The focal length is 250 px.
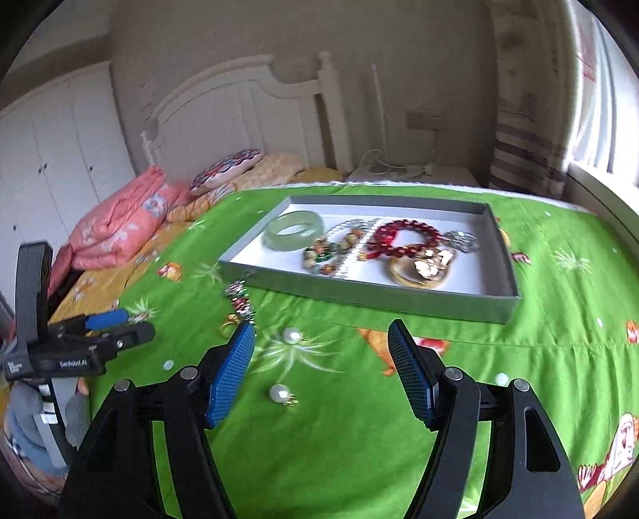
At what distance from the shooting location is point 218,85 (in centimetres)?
95.5

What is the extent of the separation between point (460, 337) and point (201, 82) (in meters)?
1.52

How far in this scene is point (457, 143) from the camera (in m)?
0.83

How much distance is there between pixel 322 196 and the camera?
1.151ft

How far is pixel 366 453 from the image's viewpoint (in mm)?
112

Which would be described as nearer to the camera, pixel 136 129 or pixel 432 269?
pixel 432 269

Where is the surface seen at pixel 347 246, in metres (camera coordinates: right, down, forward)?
(0.027, -0.018, 0.259)

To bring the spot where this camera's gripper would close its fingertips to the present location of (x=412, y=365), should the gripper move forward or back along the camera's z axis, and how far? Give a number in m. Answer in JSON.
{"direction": "back", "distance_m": 0.049}

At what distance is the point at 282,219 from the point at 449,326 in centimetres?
24.9

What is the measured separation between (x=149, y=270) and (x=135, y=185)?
36.37 inches

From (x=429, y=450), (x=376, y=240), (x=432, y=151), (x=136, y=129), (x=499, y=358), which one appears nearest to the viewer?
(x=429, y=450)

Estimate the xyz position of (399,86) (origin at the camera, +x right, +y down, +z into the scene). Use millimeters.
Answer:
(318, -724, 773)

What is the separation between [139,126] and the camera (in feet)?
4.35

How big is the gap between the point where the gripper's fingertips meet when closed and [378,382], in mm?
62

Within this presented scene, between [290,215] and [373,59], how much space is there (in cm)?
90.2

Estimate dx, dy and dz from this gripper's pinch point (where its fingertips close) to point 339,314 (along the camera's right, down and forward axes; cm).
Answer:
(1.4, 0.6, 7.7)

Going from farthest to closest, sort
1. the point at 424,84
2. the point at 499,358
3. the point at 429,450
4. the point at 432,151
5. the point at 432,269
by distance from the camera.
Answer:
the point at 432,151, the point at 424,84, the point at 432,269, the point at 499,358, the point at 429,450

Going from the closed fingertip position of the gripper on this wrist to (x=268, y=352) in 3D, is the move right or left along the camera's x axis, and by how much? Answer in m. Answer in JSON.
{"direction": "left", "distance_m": 0.044}

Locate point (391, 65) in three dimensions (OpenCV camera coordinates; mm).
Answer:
(284, -802, 726)

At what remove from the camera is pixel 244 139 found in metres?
1.13

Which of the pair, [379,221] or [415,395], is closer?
[415,395]

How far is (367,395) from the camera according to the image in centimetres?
14.5

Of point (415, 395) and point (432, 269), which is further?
point (432, 269)

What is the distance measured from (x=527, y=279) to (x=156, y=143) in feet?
6.60

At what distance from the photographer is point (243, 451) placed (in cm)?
12.1

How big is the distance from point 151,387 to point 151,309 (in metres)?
0.24

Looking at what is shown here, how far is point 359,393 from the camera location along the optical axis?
0.15 meters
